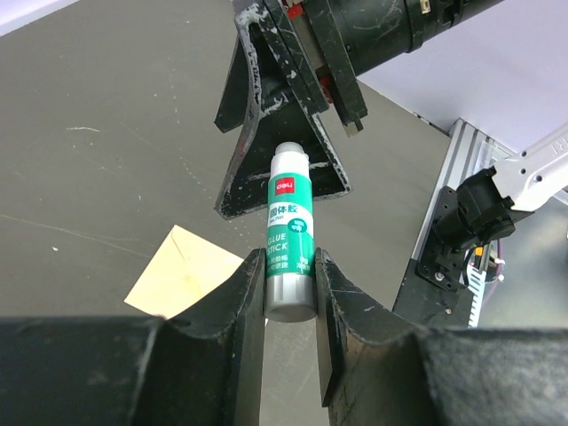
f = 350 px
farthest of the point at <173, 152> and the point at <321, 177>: the point at <173, 152>
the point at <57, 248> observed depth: 39.9 centimetres
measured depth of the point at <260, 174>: 18.6 centimetres
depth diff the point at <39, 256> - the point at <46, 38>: -14.9 centimetres
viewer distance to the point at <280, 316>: 13.1 centimetres
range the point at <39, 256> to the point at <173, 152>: 21.5 centimetres
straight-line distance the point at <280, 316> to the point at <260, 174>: 8.2 centimetres
